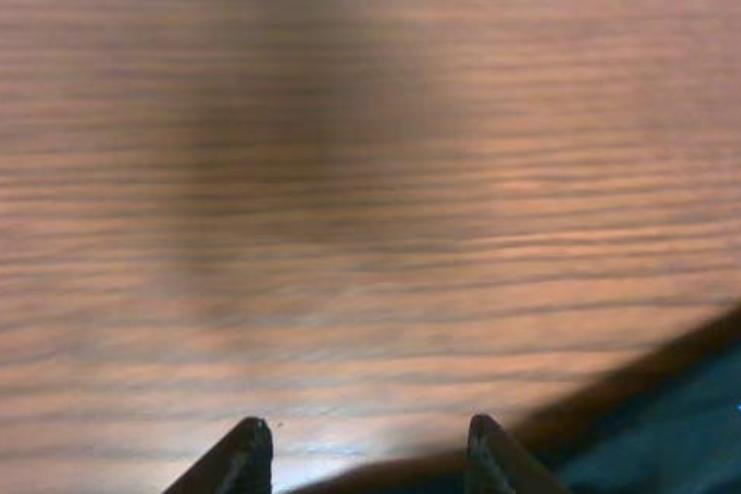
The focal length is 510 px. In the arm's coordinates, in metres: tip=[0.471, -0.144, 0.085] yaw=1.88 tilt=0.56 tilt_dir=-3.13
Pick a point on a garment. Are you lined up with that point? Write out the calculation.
Garment: at (715, 460)
Where the gripper would land: (311, 375)
Gap right in the picture ≈ 0.168 m
Gap up in the picture ≈ -0.038 m
Picture right, in the arm's axes = (cos(yaw), sin(yaw)) = (cos(1.88), sin(1.88)) = (-0.304, 0.953)
Picture up, in the arm's axes = (-sin(yaw), cos(yaw)) = (-0.953, -0.304)
Move = gap right × picture right + gap up × picture up = 0.168 × (-0.304, 0.953) + (-0.038) × (-0.953, -0.304) = (-0.015, 0.172) m
Goal = tip + move = (0.471, -0.144) + (-0.015, 0.172) = (0.456, 0.028) m
Distance to move = √((-0.015)² + 0.172²) = 0.173 m
Lined up (within 0.02 m)? 0.173 ≥ 0.02, so no
